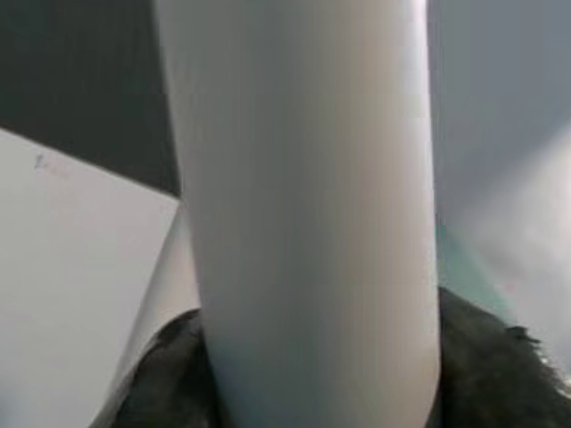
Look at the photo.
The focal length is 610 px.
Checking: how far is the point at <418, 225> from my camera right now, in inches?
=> Around 2.7 in.
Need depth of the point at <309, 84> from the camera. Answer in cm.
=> Around 6.3 cm.
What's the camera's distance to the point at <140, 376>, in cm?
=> Around 7.1 cm.
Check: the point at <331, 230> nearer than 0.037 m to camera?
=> No.
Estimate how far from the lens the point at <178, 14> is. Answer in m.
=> Around 0.067 m.
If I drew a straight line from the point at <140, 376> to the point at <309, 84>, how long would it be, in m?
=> Around 0.039 m.
